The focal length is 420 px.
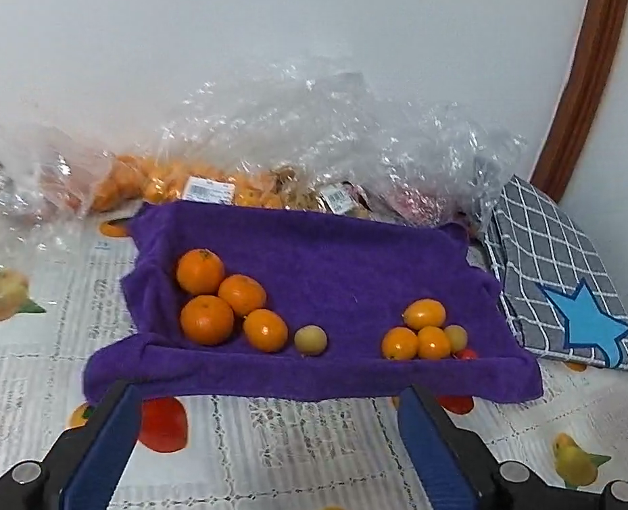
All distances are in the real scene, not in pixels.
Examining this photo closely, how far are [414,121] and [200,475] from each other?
0.426m

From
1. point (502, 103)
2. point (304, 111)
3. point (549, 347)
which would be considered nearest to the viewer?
point (549, 347)

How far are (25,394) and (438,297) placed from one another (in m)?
0.405

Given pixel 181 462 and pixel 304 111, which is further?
pixel 304 111

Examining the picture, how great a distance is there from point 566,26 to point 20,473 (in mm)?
878

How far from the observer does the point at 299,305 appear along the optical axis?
38.2 centimetres

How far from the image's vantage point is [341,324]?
376mm

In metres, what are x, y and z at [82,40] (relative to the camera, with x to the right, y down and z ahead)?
(-0.280, -0.276, 0.413)

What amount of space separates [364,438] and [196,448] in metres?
0.123

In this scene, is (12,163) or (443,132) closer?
(12,163)

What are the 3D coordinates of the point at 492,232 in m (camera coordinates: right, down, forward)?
(0.244, -0.032, 0.530)

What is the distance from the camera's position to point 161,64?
46.5 centimetres

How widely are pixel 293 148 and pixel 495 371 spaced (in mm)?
359

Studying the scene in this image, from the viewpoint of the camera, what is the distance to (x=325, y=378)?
294mm

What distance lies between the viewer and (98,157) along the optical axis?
41.4 cm

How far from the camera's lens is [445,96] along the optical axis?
2.007 ft

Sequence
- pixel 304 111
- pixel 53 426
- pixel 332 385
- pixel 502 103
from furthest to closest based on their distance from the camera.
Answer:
pixel 502 103 → pixel 304 111 → pixel 332 385 → pixel 53 426

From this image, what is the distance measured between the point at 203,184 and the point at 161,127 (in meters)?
0.100

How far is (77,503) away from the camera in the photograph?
5.9 centimetres

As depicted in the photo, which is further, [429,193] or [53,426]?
[429,193]

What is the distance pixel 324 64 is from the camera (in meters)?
0.532

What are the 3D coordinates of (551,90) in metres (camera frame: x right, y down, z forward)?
(0.458, -0.314, 0.653)

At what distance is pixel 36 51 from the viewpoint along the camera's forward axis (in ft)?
1.298
